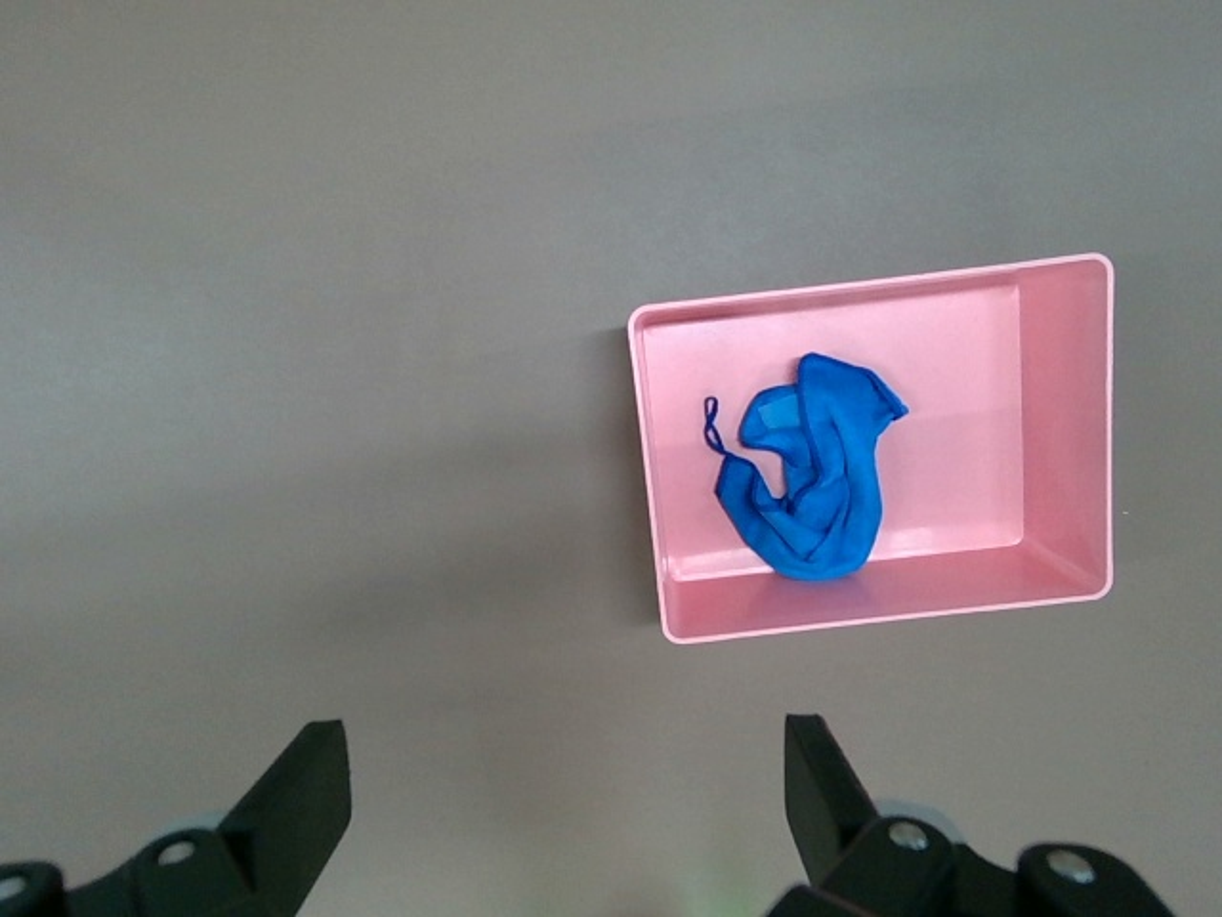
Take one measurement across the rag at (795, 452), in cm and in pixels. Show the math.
Physical span ≈ 17.2 cm
Edges: (769, 565), (819, 355)
Span in the image = √((819 - 769)² + (565 - 355)²) = 216 px
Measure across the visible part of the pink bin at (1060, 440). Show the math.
Physical span ≈ 33.6 cm
Edges: (646, 477), (1113, 424)
Span in the image = √((1113 - 646)² + (477 - 424)²) = 470 px
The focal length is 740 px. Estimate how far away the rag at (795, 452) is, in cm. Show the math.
Depth = focal length × physical span / span in the image = 740 × 17.2 / 216 = 58.9 cm
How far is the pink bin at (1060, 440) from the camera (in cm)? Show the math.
Depth = focal length × physical span / span in the image = 740 × 33.6 / 470 = 52.9 cm
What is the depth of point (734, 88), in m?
0.556
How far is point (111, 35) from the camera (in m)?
0.557
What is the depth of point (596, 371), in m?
0.598
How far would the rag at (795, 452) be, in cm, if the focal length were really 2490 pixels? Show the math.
Depth = focal length × physical span / span in the image = 2490 × 17.2 / 216 = 198.3 cm
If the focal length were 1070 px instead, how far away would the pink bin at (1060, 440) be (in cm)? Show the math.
Depth = focal length × physical span / span in the image = 1070 × 33.6 / 470 = 76.5 cm
